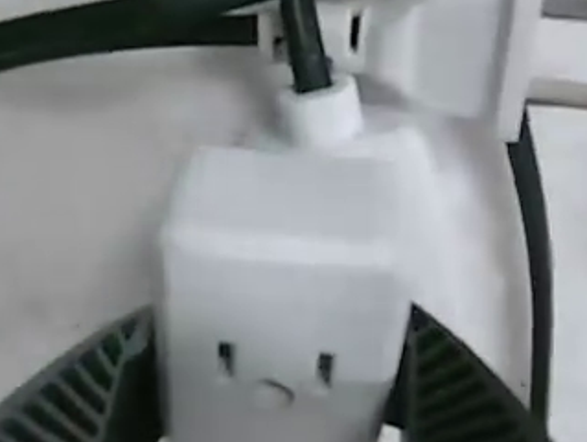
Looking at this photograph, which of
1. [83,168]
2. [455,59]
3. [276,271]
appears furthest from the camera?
[83,168]

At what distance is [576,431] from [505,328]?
28 millimetres

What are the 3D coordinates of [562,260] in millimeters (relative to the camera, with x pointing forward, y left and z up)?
(154, -48, -7)

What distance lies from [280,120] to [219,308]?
0.107 ft

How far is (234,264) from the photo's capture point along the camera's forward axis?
3.87 inches

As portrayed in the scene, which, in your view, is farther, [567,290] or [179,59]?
[567,290]

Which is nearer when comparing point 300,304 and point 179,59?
point 300,304

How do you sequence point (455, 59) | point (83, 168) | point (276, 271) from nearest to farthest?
point (276, 271)
point (455, 59)
point (83, 168)

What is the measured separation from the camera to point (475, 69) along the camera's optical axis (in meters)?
0.120

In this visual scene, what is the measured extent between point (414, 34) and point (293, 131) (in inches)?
0.86

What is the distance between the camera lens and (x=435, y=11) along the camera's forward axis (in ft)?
0.384

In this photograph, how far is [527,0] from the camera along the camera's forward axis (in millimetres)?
114

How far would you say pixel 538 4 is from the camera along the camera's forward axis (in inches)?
4.53

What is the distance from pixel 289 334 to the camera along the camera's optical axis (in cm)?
10.4

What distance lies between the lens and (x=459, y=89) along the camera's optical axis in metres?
0.122

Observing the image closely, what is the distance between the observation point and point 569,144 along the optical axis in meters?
0.145

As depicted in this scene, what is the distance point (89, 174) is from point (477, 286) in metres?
0.073

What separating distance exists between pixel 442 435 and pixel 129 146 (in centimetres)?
7.2

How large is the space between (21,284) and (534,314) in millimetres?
94

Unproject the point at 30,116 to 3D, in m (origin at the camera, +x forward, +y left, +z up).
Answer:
(0.139, 0.045, 0.018)

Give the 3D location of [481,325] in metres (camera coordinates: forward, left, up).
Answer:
(0.159, -0.035, -0.019)

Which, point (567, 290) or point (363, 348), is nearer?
point (363, 348)

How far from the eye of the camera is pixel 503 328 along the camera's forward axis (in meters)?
0.160
